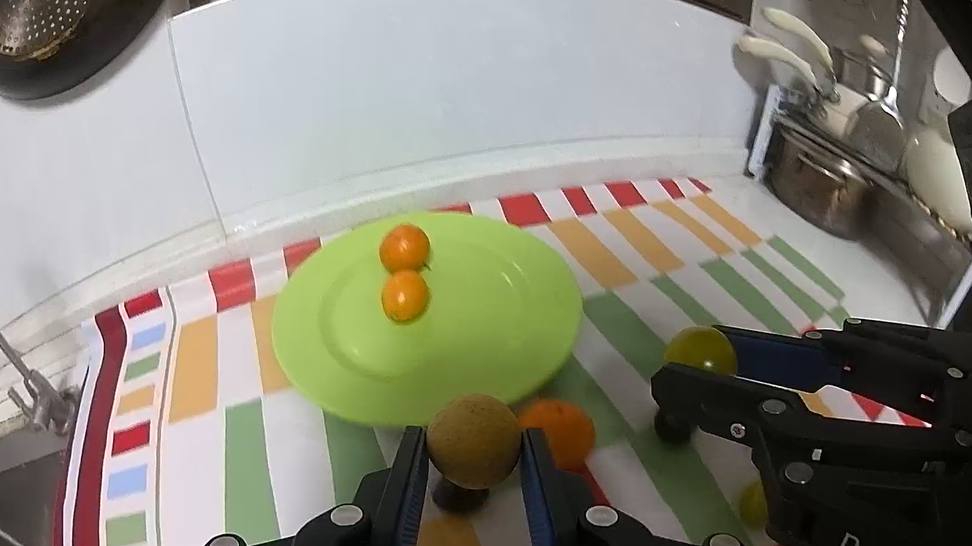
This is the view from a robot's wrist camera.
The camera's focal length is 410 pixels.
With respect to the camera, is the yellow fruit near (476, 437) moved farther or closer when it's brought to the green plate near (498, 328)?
Farther
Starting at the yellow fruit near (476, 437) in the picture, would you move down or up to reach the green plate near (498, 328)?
Up
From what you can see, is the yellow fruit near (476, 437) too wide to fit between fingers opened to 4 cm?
No
